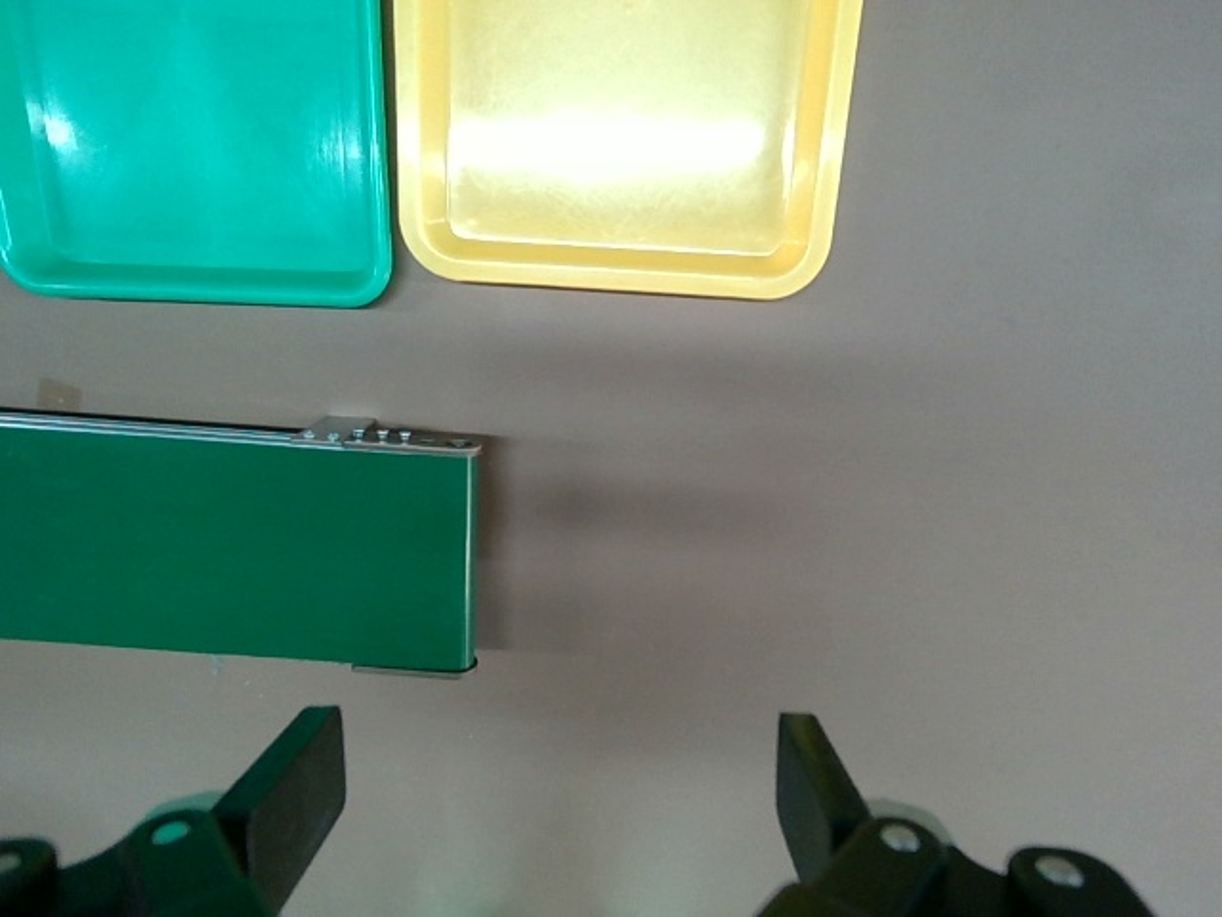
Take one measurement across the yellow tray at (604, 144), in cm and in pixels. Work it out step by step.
Real span ≈ 26.6 cm
Edges: (398, 149), (842, 149)
Apparent span = 842 - 398 = 444 px
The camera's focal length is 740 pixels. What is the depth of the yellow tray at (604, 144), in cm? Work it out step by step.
Depth = focal length · real span / apparent span = 740 · 26.6 / 444 = 44.3 cm
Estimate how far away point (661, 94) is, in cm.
45.4
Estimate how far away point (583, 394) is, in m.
0.508
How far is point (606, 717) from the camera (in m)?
0.582
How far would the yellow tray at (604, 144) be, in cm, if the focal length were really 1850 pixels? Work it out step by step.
Depth = focal length · real span / apparent span = 1850 · 26.6 / 444 = 110.8 cm
